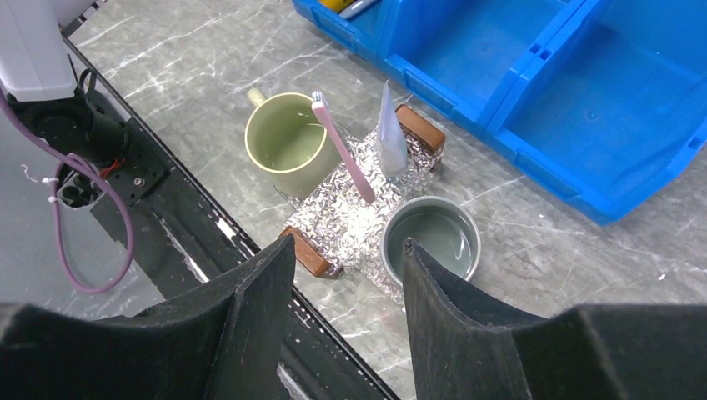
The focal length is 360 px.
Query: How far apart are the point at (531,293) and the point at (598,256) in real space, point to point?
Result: As the crow flies, the point at (531,293) to the point at (598,256) is 8 centimetres.
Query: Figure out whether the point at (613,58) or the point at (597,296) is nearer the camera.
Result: Of the point at (597,296) and the point at (613,58), the one in front from the camera's view is the point at (597,296).
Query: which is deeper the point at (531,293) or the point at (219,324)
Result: Of the point at (531,293) and the point at (219,324), the one with the larger depth is the point at (531,293).
